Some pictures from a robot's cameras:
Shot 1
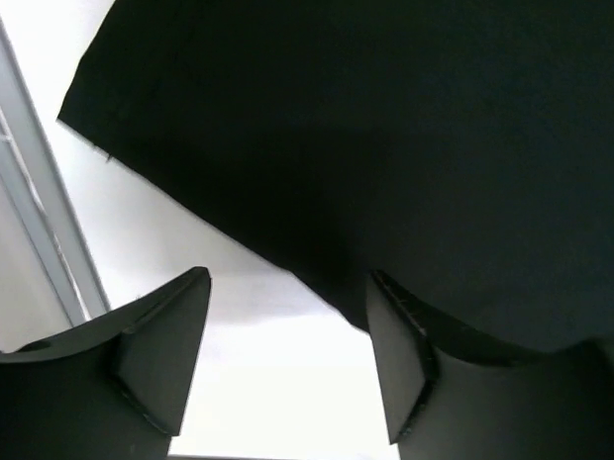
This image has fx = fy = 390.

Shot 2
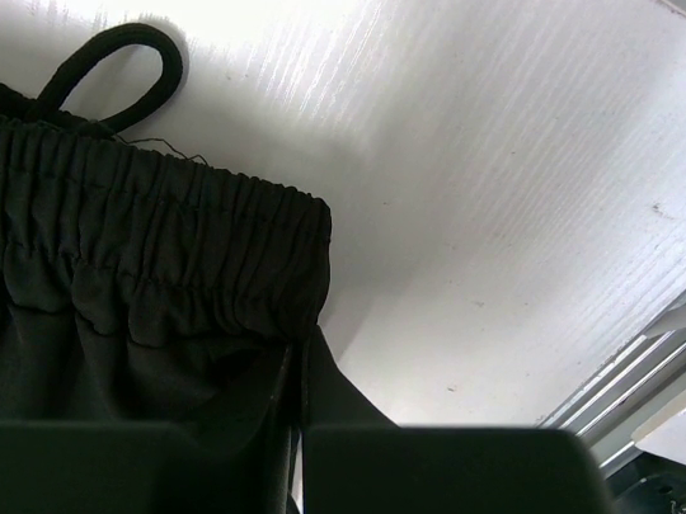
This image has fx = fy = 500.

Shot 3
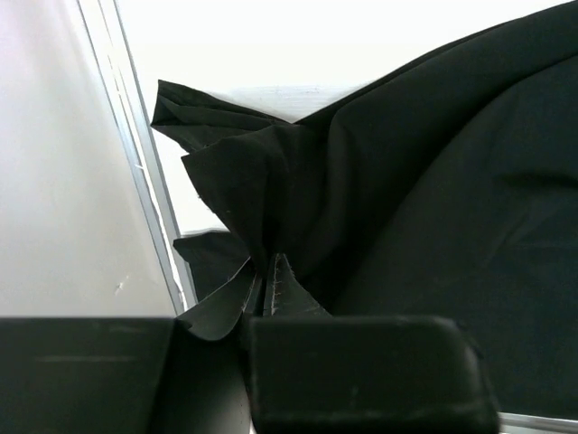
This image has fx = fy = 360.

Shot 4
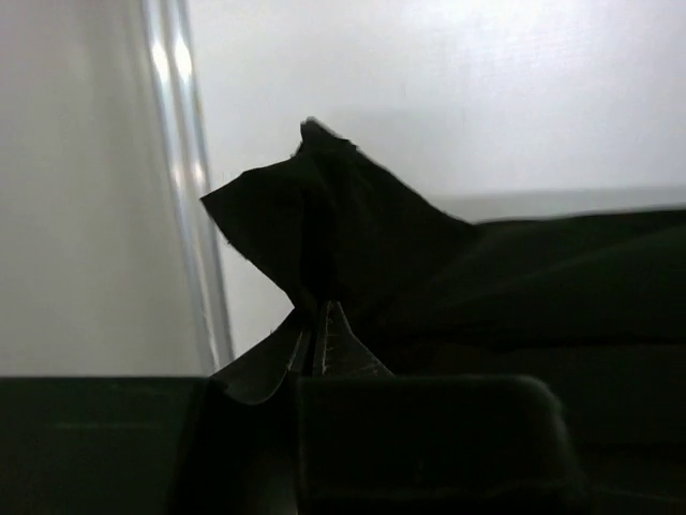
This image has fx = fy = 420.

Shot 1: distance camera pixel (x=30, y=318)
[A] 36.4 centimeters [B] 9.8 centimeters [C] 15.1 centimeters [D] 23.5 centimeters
D

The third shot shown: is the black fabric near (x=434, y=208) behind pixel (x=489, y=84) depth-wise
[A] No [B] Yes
B

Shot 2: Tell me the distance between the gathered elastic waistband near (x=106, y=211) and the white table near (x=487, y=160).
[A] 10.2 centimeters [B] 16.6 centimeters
A

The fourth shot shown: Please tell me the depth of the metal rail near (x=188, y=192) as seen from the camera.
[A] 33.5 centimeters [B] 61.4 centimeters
A

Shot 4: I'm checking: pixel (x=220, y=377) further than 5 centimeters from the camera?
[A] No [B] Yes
B

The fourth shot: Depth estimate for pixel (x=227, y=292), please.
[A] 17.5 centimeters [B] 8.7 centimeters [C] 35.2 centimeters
C

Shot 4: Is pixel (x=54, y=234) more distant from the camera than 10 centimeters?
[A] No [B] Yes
B

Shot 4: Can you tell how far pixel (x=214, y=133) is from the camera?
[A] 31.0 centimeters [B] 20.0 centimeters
A

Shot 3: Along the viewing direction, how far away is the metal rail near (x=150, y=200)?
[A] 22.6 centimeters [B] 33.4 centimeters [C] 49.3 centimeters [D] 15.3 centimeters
B

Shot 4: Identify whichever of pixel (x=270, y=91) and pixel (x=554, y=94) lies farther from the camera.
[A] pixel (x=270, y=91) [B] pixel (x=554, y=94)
A

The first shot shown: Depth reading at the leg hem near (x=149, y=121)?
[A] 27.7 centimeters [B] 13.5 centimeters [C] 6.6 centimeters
B

